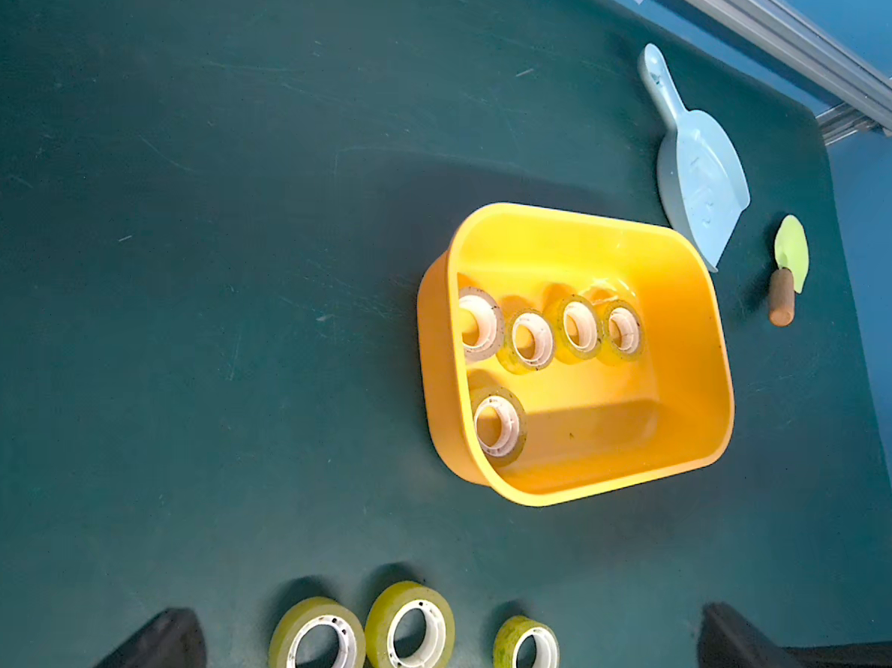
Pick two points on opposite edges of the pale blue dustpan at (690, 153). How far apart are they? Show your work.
True span: about 19.5 cm
Endpoints: (655, 46), (723, 249)
Span in the image = sqrt((723 - 655)^2 + (249 - 46)^2) = 214 px
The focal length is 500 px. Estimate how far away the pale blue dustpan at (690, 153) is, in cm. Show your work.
Depth = focal length * true span / span in the image = 500 * 19.5 / 214 = 45.6 cm
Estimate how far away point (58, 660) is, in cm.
21.0
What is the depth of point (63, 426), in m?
0.225
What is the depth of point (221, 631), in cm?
24.1
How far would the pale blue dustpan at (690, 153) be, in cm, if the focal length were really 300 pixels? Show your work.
Depth = focal length * true span / span in the image = 300 * 19.5 / 214 = 27.3 cm
